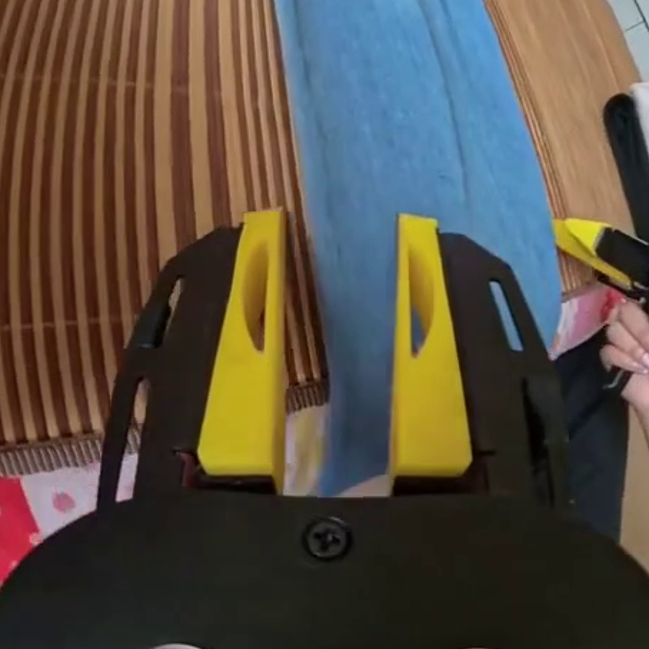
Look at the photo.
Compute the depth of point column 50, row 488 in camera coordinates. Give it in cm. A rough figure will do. 13
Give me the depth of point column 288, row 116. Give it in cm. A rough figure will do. 18
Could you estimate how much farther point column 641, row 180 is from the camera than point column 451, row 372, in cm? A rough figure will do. 46
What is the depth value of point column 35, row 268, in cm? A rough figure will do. 13
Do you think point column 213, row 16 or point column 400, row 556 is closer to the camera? point column 400, row 556
